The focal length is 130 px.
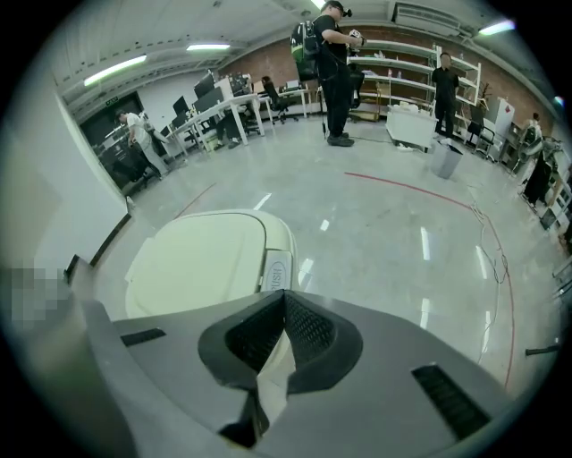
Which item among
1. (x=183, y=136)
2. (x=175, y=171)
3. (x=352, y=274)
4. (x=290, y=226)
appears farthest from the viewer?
(x=183, y=136)

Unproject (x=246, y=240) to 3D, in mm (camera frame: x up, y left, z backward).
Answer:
(-14, 44, -144)

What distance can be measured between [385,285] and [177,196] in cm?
187.3

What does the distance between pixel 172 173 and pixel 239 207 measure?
2453 mm

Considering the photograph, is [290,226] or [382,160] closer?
[290,226]

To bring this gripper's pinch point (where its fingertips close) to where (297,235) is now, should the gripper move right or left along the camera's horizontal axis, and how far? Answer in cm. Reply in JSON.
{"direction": "right", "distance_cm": 5.9}

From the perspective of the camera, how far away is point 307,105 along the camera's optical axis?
3.018 metres

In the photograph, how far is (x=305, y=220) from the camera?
0.674 m

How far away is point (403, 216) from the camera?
570 mm

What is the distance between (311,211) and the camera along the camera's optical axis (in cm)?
70.6

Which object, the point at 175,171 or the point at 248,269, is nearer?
the point at 248,269

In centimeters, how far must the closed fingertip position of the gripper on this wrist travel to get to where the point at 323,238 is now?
51.2

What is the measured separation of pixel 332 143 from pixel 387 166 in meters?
0.668

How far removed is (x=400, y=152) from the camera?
1.029 m

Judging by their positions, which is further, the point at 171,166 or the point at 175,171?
the point at 171,166

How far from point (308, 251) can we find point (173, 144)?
17.192ft

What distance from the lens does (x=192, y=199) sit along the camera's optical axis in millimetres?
1103

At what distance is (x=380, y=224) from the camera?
0.573 metres

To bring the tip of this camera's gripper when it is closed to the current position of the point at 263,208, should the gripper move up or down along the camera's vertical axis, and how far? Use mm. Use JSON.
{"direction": "up", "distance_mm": 163}

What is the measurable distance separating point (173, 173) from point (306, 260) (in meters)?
2.878

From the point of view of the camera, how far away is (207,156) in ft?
6.926

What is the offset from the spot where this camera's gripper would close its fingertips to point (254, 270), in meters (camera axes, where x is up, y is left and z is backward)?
(0.010, 0.024, -0.021)

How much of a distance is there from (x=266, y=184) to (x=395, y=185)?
89.9 cm

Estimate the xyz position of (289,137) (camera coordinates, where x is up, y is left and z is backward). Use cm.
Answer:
(133.2, -4.7, -178.5)

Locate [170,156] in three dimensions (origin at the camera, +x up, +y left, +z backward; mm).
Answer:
(2175, 3580, -3137)

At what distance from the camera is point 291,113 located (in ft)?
11.035

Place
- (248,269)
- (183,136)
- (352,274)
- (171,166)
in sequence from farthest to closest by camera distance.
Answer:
(183,136), (171,166), (352,274), (248,269)
